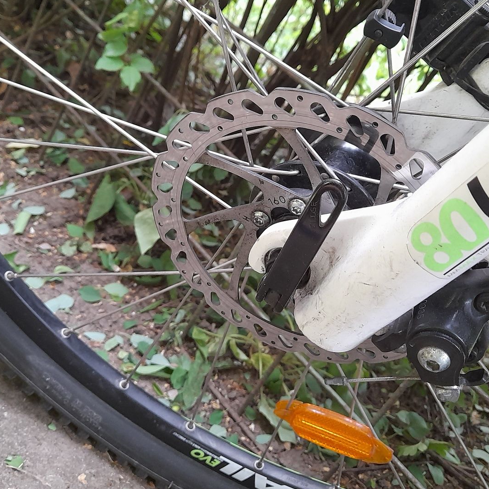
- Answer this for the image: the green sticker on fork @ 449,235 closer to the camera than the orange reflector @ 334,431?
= yes
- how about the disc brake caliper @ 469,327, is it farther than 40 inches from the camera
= no
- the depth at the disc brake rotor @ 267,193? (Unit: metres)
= 0.522
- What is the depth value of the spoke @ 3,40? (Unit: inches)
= 21.2
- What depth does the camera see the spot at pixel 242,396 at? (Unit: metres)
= 0.743
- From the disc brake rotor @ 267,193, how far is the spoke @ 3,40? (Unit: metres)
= 0.176
